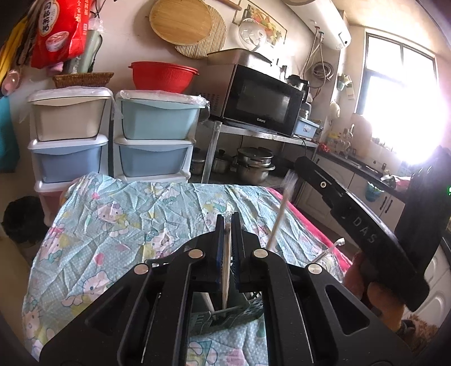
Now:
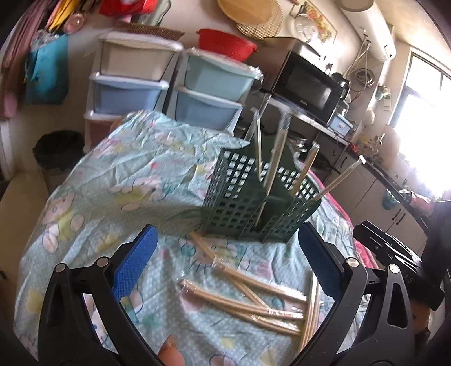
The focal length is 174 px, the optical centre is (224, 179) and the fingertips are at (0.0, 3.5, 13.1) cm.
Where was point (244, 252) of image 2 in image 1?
[210, 346]
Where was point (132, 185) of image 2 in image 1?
[82, 291]
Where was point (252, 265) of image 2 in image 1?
[220, 357]
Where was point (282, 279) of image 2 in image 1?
[256, 361]
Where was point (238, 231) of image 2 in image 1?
[198, 328]
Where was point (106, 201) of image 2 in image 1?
[65, 314]
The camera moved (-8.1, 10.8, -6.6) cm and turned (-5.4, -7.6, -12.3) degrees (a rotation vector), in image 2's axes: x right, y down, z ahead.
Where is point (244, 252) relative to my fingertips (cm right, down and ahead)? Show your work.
Same point in image 1: (210, 346)
Lens distortion: too large to triangulate
Estimated depth ~ 26.2 cm
Right of the camera ~ 3.2 cm
Down from the camera ~ 11.7 cm
From the fingertips = (right, down, depth) - fingertips = (3.2, 11.7, 26.2) - (0.0, 3.5, 13.1) = (3.2, 8.2, 13.1) cm
If I closed now, would that point be between the fingertips? no
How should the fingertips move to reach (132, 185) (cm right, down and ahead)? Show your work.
Same point in image 1: (82, 291)
Lens distortion: too large to triangulate
Estimated depth ~ 28.1 cm
Right of the camera ~ -16.5 cm
Down from the camera ~ 1.0 cm
From the fingertips = (right, down, depth) - fingertips = (-16.5, 1.0, 28.1) - (0.0, 3.5, 13.1) = (-16.5, -2.5, 15.0) cm
If I closed now, would that point be between the fingertips? no
